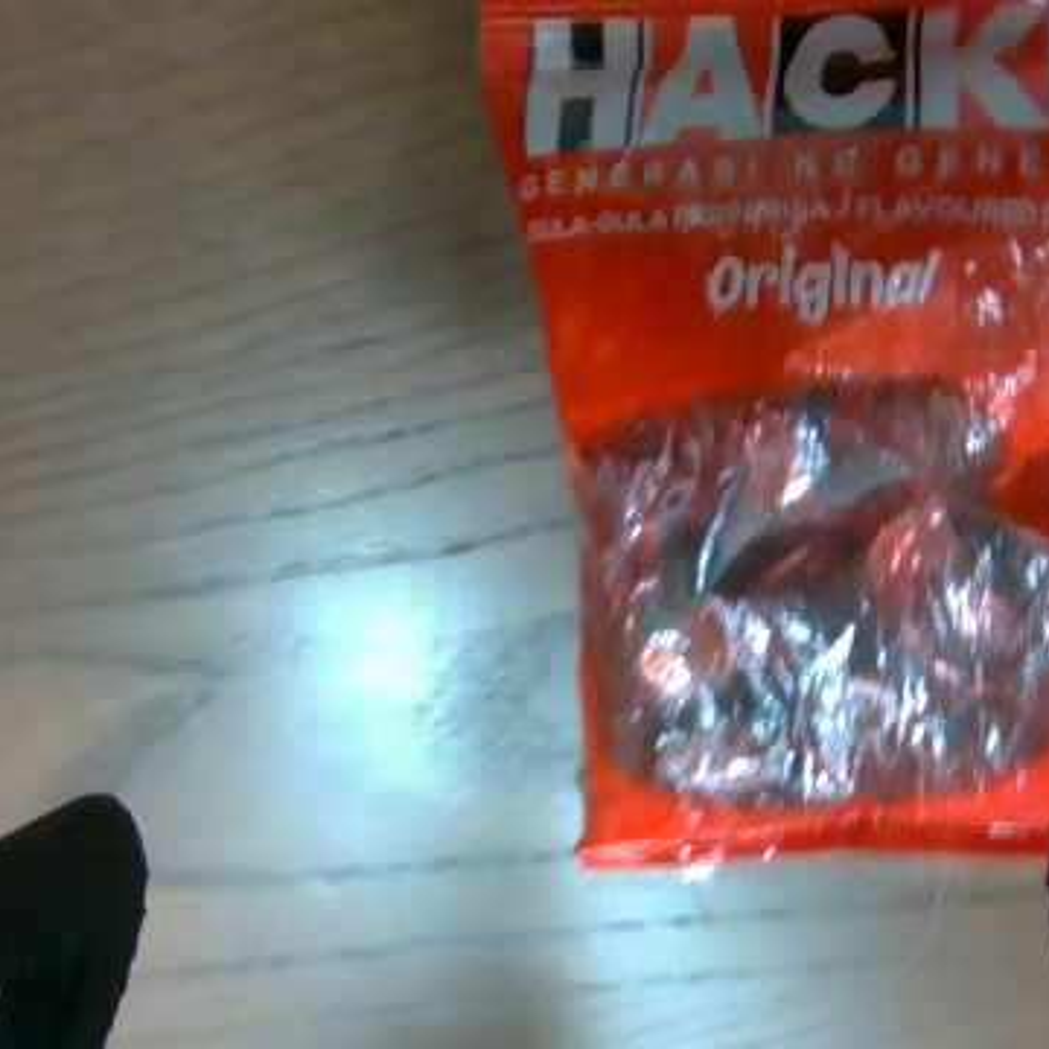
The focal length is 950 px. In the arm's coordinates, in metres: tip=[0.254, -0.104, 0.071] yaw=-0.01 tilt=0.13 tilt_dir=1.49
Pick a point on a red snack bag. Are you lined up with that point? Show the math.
Red snack bag: at (872, 202)
Spot straight below the gripper: (586, 626)
Gap right in the image ~ 0.036 m
Gap up in the image ~ 0.064 m
Image right, in the arm's axes = (cos(yaw), sin(yaw)) = (cos(-0.01), sin(-0.01)) = (1.000, -0.010)
Image up, in the arm's axes = (-sin(yaw), cos(yaw)) = (0.010, 1.000)
Move = gap right * image right + gap up * image up = 0.036 * (1.000, -0.010) + 0.064 * (0.010, 1.000) = (0.037, 0.064) m
New position = tip + move = (0.254, -0.104) + (0.037, 0.064) = (0.291, -0.040) m
Distance to move = sqrt(0.037**2 + 0.064**2) = 0.074 m
Lined up (within 0.02 m)? 0.074 >= 0.02, so no
